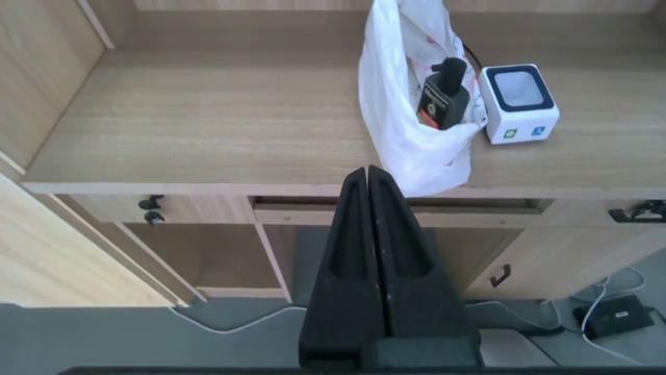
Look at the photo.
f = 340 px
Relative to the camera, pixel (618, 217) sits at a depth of 22.8 inches.
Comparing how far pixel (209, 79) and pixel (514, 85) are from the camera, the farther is pixel (209, 79).
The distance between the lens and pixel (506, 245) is 28.4 inches.
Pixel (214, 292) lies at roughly 43.0 inches from the camera.
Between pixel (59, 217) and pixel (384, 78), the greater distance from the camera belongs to pixel (59, 217).
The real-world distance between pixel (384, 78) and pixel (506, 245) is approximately 19.1 inches.
